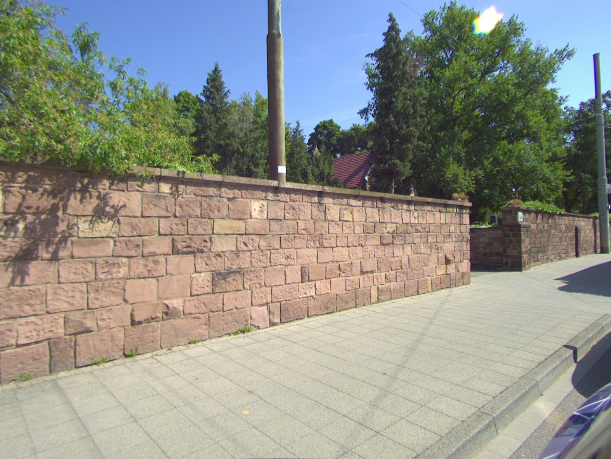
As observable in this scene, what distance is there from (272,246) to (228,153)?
20983mm

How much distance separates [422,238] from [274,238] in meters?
3.99

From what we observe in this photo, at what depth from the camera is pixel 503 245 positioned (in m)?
13.8

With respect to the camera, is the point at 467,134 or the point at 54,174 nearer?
the point at 54,174

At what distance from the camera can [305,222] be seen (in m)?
5.70

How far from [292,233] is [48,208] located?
10.1ft

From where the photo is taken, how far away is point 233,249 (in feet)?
15.6

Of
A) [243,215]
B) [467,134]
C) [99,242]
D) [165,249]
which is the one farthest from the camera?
[467,134]

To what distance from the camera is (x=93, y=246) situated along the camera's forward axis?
363 cm

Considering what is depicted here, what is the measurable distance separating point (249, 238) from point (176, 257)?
40.9 inches

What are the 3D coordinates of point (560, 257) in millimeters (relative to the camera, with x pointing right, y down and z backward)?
(10411, 1111, -16309)

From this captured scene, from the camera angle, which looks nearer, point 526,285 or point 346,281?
point 346,281

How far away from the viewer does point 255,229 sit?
5035 millimetres

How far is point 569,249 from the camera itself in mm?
17333

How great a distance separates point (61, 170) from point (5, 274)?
100 cm

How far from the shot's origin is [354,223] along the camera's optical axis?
6.51 meters

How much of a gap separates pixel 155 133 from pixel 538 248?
1415cm

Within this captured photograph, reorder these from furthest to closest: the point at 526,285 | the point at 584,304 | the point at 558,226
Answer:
1. the point at 558,226
2. the point at 526,285
3. the point at 584,304

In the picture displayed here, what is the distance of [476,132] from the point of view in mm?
33540

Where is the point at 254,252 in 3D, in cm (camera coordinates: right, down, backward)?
(-68, 29, -503)

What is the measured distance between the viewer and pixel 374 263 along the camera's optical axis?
6.85m

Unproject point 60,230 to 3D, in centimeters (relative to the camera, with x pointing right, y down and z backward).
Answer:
(-231, 1, -343)

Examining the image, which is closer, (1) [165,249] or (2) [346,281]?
(1) [165,249]
